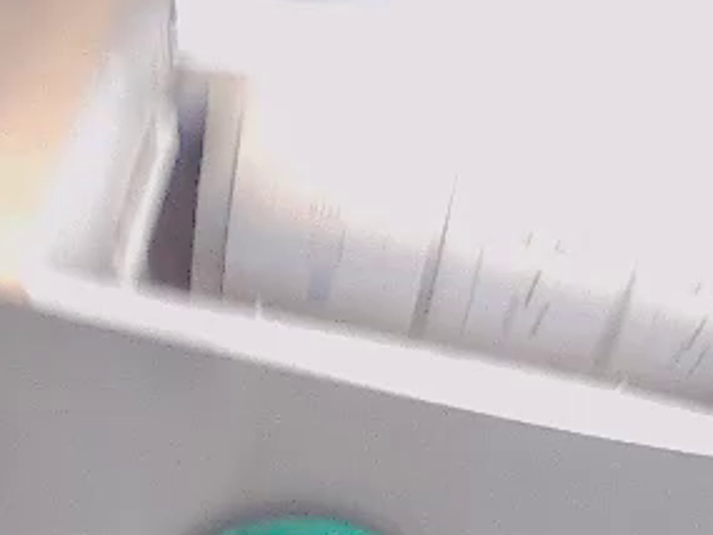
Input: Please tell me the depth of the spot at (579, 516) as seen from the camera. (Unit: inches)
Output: 7.0 in
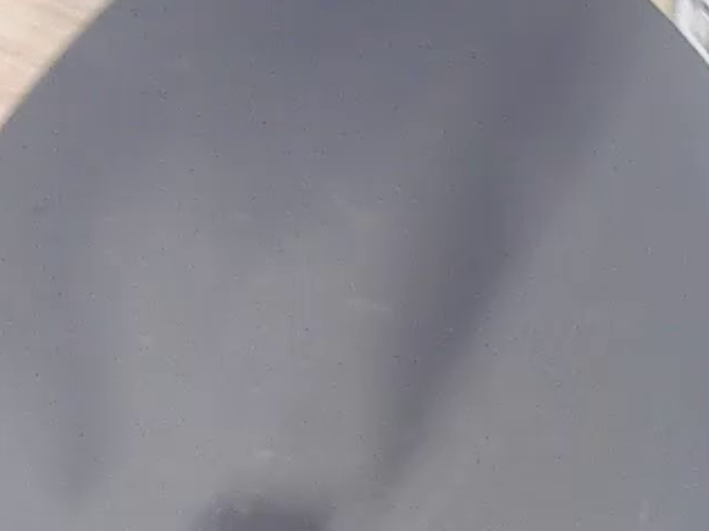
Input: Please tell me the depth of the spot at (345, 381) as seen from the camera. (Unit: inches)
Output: 4.5 in
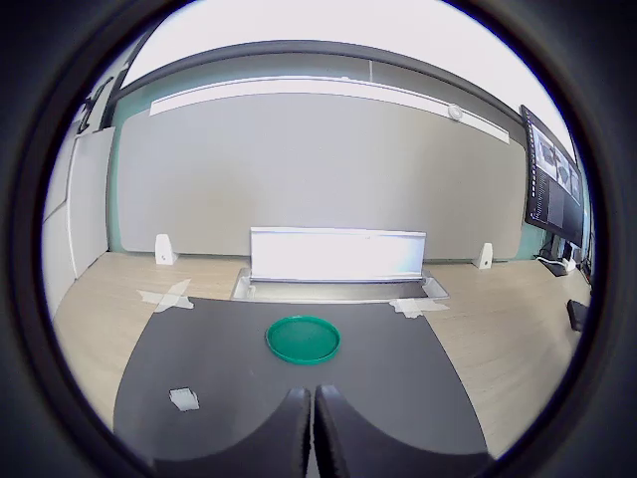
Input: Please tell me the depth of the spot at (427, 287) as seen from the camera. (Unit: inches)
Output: 18.3 in
